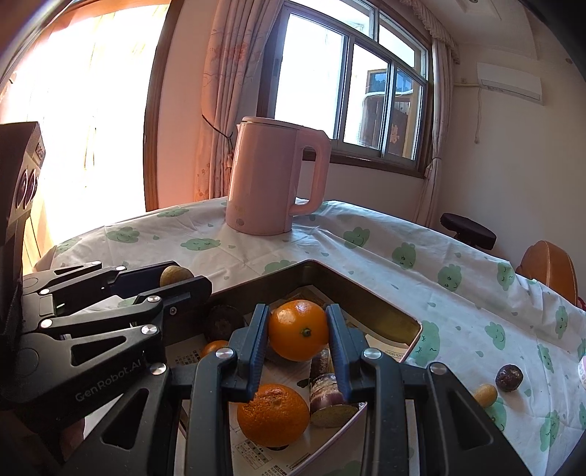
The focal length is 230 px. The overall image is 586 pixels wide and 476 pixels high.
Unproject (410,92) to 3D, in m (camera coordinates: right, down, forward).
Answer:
(1.118, -1.562, 1.561)

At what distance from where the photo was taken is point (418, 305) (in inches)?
10.44

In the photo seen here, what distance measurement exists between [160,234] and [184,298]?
0.294 m

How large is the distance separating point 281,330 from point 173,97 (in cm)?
107.6

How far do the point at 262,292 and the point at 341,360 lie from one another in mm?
159

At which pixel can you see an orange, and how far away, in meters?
(298, 330), 0.100 meters

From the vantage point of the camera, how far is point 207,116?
2.585ft

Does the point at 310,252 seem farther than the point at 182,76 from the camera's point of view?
No

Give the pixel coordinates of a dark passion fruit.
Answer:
(508, 377)

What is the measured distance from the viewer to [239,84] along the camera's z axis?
0.739 metres

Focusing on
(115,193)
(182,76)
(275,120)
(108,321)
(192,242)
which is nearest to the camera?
(108,321)

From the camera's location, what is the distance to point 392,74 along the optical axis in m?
1.295

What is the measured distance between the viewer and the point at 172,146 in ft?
2.691

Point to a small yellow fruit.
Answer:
(485, 395)

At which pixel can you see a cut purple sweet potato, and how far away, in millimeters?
(331,398), 120 millimeters

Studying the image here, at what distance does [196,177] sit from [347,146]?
102.1 centimetres

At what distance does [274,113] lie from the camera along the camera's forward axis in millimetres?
1024

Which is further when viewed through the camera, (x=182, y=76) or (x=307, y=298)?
(x=182, y=76)

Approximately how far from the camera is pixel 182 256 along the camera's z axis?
0.316m

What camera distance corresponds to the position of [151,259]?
0.952 feet

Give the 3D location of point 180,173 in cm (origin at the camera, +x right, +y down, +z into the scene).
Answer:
(-53.1, -36.7, 89.7)

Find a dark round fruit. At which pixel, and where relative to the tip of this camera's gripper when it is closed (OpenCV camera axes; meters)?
[223, 322], offset (-0.062, 0.024, 0.050)
